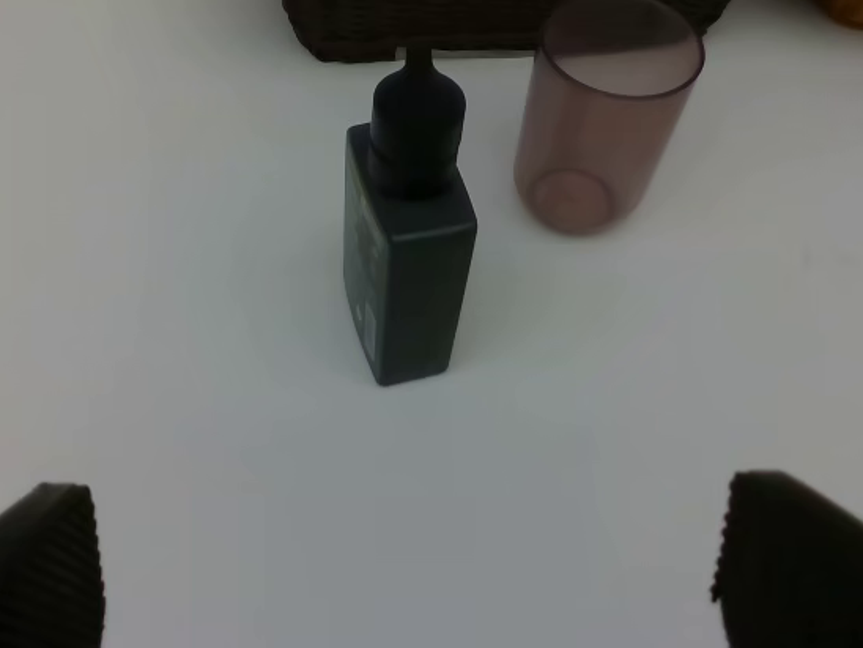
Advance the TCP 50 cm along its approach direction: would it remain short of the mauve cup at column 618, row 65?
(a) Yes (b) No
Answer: b
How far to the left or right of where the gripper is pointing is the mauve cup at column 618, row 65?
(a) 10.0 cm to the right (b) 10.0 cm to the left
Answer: a
